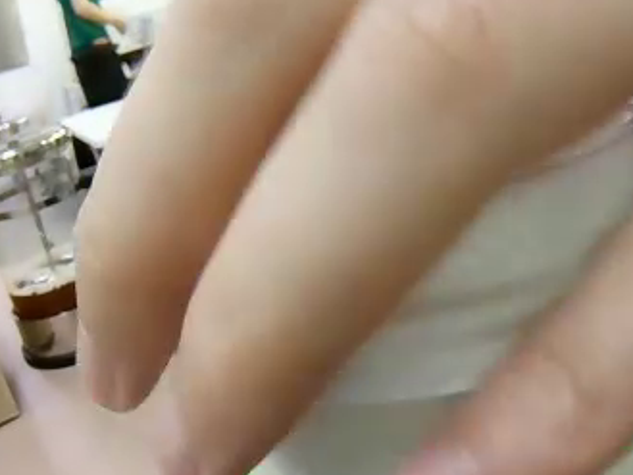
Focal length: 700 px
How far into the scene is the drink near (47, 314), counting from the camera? 0.504 meters
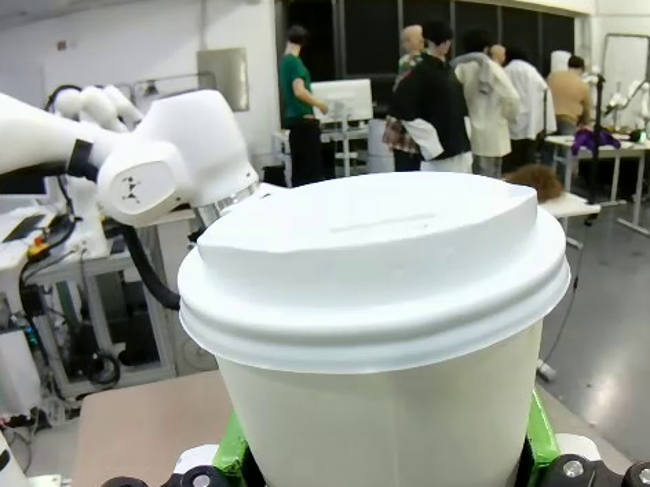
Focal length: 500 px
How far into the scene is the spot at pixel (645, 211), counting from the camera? 4.665 meters
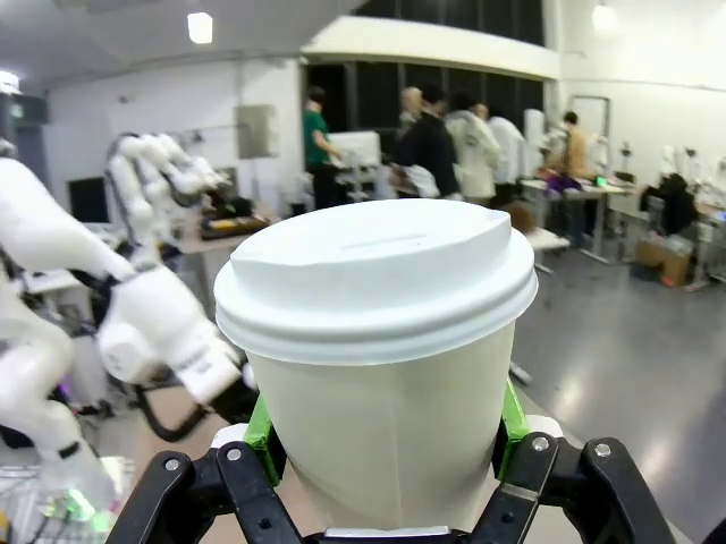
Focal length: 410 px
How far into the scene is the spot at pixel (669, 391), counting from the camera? 2.029 meters
